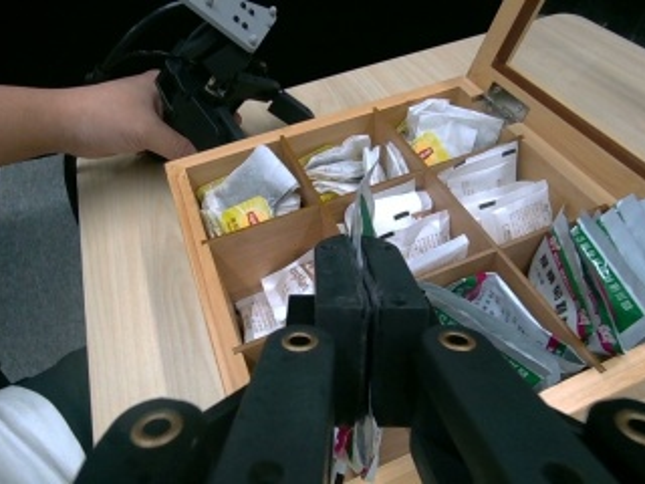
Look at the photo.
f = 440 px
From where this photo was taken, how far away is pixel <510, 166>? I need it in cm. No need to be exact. 28 cm
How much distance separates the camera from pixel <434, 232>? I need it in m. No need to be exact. 0.26 m
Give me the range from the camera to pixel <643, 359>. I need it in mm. 186 mm
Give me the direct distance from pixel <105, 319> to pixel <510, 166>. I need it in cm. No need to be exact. 29 cm
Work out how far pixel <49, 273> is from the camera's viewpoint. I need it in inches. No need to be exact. 44 in
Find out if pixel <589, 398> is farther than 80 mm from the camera yes
